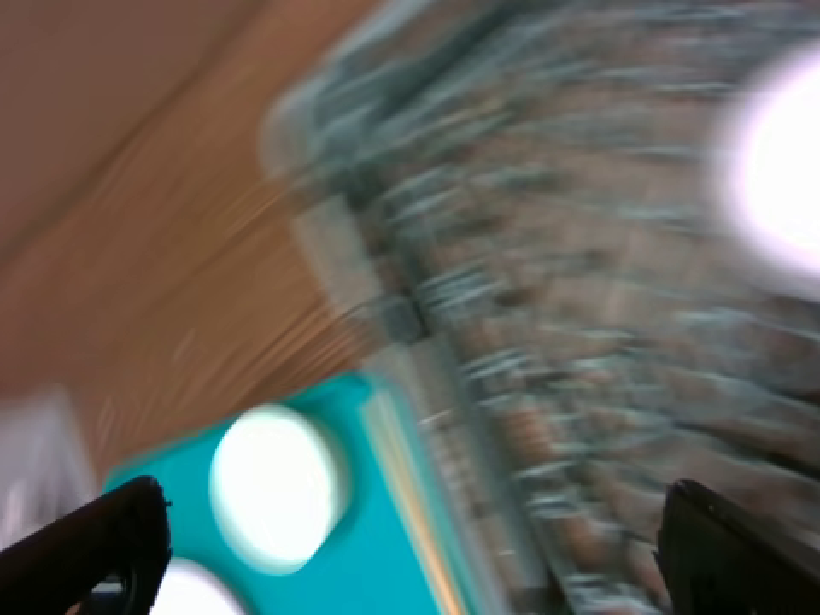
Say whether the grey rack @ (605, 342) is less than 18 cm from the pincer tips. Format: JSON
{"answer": false}

